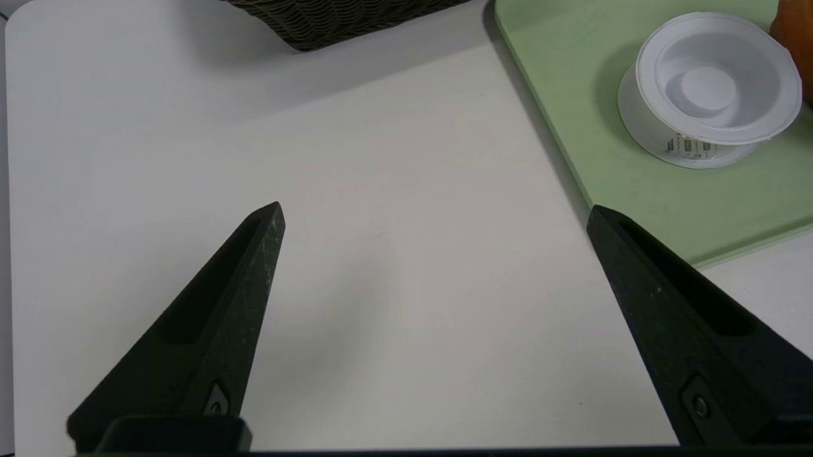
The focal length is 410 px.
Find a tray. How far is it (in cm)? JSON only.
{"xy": [724, 210], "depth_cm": 28.5}
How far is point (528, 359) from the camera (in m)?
0.268
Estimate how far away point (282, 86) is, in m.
0.347
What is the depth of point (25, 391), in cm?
28.6
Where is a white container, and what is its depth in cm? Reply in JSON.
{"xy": [709, 91], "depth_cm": 28.8}
